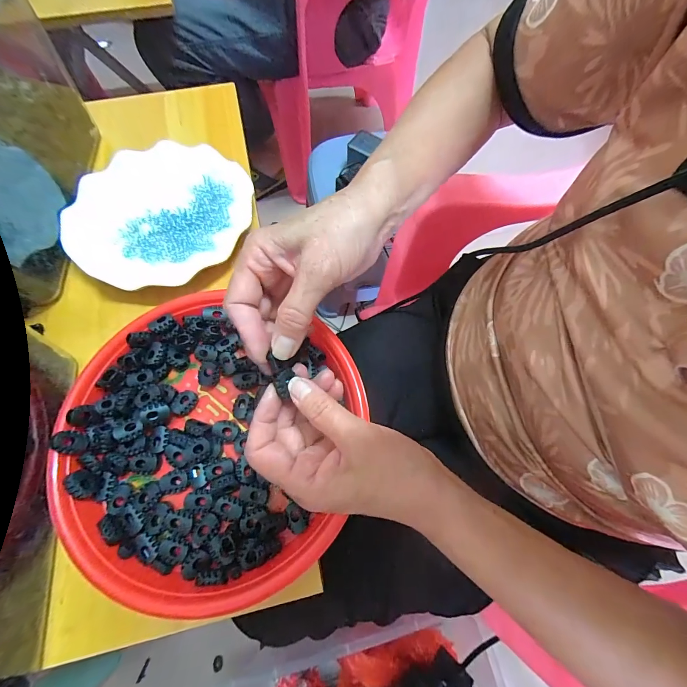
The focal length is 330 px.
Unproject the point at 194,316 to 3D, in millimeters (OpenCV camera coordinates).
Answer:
(-137, -25, 301)

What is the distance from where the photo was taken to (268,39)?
2.076ft

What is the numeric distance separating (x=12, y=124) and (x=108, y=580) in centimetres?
40.4

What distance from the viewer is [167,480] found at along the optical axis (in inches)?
10.16

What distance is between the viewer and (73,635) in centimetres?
22.7

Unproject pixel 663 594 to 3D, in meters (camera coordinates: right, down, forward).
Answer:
(0.275, 0.216, 0.281)

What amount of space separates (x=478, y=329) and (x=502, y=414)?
0.084 metres

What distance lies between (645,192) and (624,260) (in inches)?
1.57

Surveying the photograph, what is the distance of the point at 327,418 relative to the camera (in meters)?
0.194

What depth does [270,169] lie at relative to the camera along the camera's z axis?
971 millimetres

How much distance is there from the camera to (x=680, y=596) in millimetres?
272

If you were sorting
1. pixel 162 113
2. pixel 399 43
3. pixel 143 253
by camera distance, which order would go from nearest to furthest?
pixel 143 253
pixel 162 113
pixel 399 43

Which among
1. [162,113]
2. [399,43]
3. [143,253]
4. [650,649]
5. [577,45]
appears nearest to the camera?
[650,649]

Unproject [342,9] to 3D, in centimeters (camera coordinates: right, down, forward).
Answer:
(-0.1, -63.9, 62.7)

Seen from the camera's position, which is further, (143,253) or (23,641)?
(143,253)

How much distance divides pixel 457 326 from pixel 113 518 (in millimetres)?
348

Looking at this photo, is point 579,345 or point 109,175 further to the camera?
point 109,175

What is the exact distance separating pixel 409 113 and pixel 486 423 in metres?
0.280

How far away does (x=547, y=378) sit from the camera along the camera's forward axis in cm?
24.9

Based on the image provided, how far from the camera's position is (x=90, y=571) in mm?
222

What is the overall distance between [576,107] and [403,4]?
28.34 inches

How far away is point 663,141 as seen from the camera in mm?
179

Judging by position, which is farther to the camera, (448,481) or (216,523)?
(216,523)
